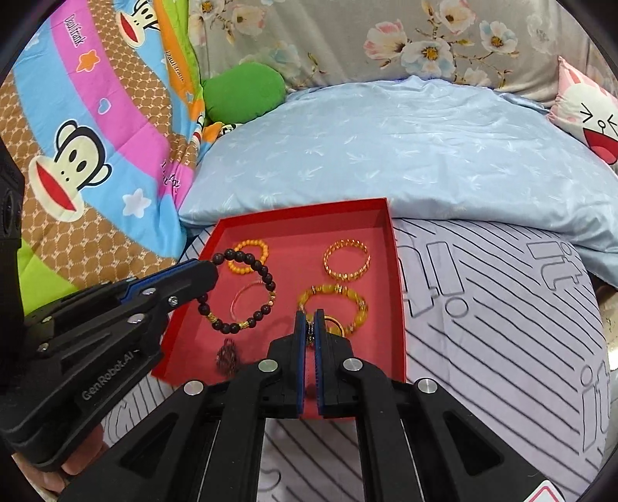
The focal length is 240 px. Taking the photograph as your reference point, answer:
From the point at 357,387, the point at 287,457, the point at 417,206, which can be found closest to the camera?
the point at 357,387

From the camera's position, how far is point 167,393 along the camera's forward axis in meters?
0.219

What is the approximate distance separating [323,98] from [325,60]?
207 mm

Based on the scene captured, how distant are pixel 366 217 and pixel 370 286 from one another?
0.095 meters

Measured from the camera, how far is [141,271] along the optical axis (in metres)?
0.351

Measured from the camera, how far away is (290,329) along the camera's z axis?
0.245 meters

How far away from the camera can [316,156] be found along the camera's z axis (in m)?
0.416

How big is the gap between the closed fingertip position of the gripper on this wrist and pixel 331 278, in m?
0.149

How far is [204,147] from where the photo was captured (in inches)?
24.29

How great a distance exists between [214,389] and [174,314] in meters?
0.208

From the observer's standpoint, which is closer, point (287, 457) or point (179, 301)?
point (179, 301)

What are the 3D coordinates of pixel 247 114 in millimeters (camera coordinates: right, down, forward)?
(-235, -541, 751)

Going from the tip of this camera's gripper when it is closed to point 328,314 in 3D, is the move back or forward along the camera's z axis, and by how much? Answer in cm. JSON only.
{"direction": "forward", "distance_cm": 11.7}

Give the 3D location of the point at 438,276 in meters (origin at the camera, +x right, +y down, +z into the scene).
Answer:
(0.142, 0.018, 0.238)

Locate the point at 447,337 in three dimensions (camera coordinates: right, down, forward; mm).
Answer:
(131, 73, 192)

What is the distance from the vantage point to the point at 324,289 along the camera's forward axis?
26.3cm

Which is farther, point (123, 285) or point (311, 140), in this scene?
point (311, 140)

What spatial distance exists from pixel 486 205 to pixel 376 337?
8.97 inches

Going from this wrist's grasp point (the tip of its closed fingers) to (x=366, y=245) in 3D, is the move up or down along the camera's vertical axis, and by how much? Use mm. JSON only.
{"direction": "up", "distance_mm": 55}

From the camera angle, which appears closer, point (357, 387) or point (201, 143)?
point (357, 387)

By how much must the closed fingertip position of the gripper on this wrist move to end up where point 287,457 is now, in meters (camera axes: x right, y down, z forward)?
(-0.021, 0.137, 0.028)

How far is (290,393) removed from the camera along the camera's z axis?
68mm

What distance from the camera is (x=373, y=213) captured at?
0.293m

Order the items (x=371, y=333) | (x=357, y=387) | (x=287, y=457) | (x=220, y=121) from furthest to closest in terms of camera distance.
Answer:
(x=220, y=121)
(x=371, y=333)
(x=287, y=457)
(x=357, y=387)

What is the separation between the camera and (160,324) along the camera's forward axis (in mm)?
80

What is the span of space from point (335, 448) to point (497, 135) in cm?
62.9

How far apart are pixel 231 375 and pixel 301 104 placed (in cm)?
86.2
